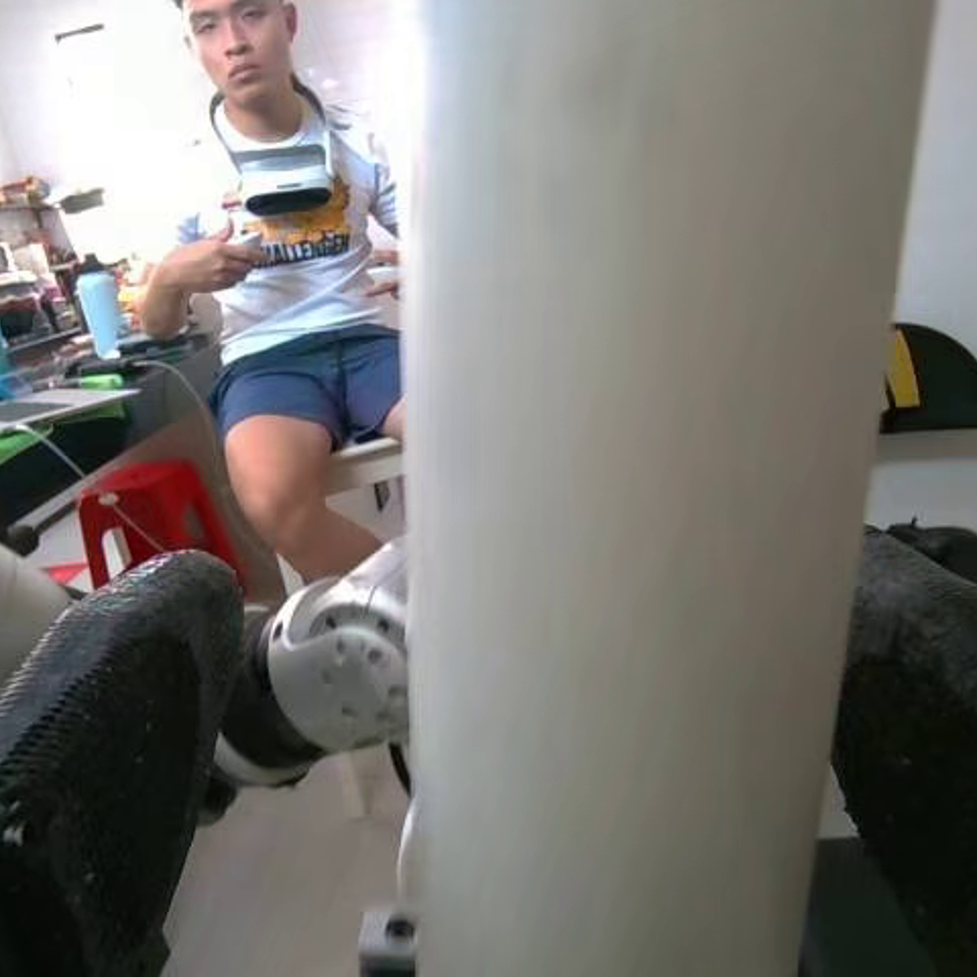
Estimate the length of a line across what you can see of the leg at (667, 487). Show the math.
True span: about 3.5 cm
Edge pixels: (409, 476), (865, 496)
Apparent span = sqrt((865 - 409)^2 + (496 - 476)^2) = 456 px
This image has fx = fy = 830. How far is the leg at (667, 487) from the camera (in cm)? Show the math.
Depth = focal length * true span / apparent span = 830 * 3.5 / 456 = 6.4 cm
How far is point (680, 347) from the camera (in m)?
0.056
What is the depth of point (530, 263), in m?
0.057
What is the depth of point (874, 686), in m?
0.077
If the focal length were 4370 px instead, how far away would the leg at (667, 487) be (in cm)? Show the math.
Depth = focal length * true span / apparent span = 4370 * 3.5 / 456 = 33.5 cm
